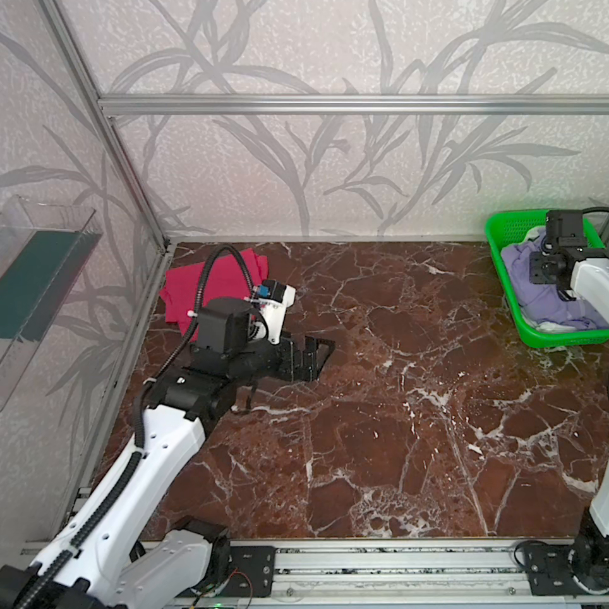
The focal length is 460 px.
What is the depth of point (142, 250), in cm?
120.9
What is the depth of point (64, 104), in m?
0.89
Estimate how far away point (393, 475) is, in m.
0.85
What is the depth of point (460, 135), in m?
1.06
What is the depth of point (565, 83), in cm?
96.7
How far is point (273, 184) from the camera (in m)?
1.15
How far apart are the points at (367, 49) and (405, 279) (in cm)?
52.7
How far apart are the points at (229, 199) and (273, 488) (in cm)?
70.3
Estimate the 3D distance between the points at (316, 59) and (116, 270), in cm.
65.8
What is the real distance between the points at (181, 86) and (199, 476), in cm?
77.1
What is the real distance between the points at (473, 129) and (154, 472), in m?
0.91
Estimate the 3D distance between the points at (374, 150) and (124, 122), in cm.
55.5
